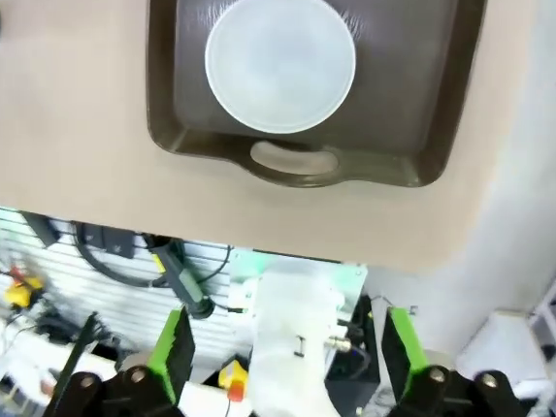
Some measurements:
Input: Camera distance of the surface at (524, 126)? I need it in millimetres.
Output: About 1130 mm.
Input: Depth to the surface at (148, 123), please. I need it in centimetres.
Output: About 31.5 cm.
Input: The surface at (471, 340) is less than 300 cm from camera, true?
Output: Yep.
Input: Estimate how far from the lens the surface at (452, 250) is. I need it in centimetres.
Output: About 38.9 cm.
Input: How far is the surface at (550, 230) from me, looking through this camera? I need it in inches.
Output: About 53.2 in.
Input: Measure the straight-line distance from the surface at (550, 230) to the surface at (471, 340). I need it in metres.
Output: About 0.828 m.
